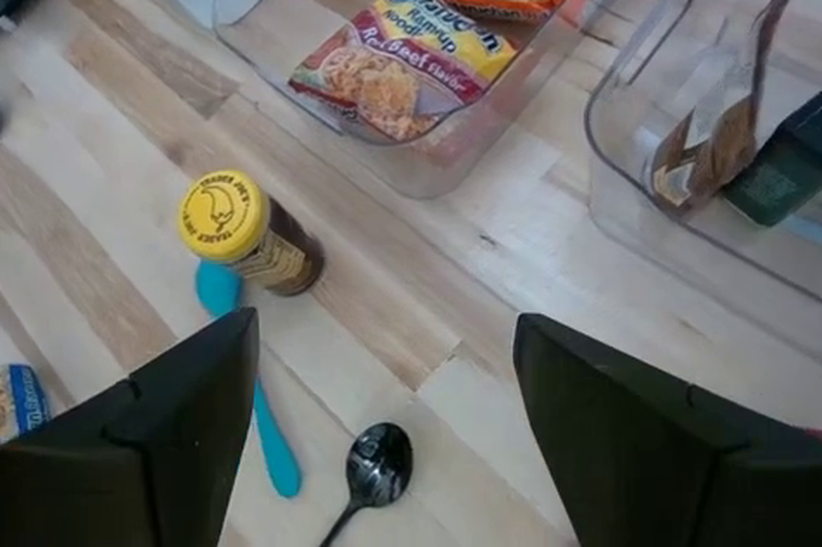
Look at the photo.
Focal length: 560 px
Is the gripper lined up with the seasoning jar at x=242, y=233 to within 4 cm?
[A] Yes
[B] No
[B] No
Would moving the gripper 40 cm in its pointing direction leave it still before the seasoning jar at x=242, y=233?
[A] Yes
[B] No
[B] No
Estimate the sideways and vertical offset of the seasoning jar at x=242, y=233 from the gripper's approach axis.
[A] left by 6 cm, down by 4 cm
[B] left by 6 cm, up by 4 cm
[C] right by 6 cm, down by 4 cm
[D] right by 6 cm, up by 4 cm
[A] left by 6 cm, down by 4 cm
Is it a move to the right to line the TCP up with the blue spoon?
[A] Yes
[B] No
[B] No
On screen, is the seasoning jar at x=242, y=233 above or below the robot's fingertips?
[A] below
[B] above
[B] above
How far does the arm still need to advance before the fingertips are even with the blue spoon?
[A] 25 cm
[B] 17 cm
[A] 25 cm
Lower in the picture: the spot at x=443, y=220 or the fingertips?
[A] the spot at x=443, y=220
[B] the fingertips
[B] the fingertips
